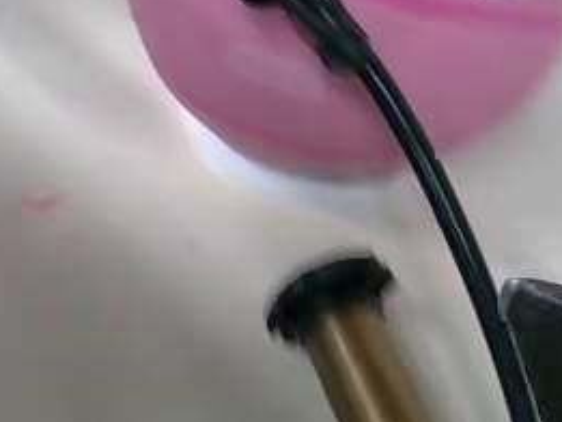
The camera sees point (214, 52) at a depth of 0.292 metres.
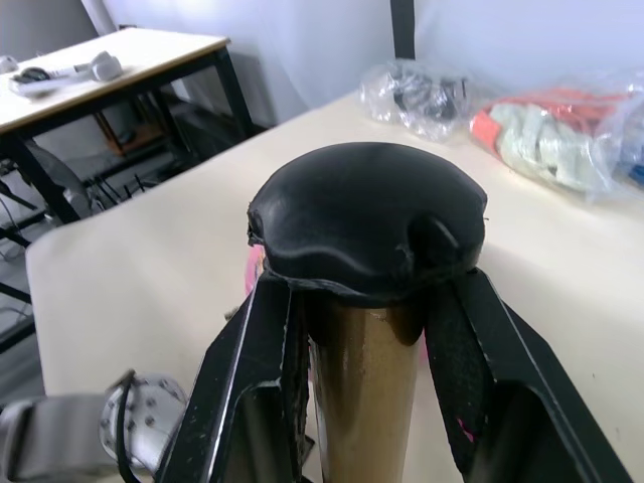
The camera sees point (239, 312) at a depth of 0.067 metres.
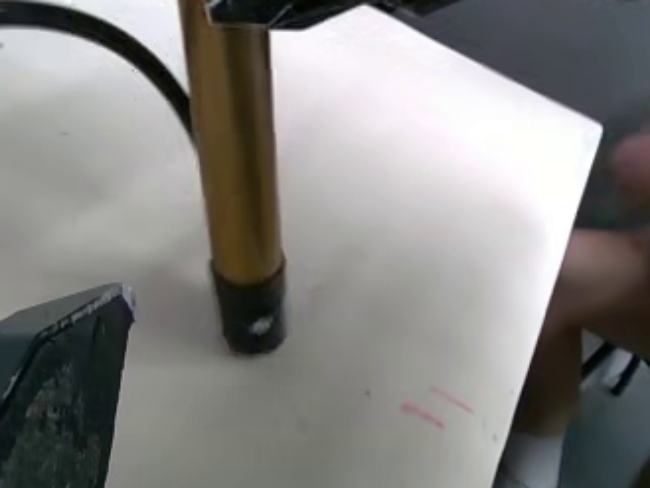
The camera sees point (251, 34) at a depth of 0.231 metres.
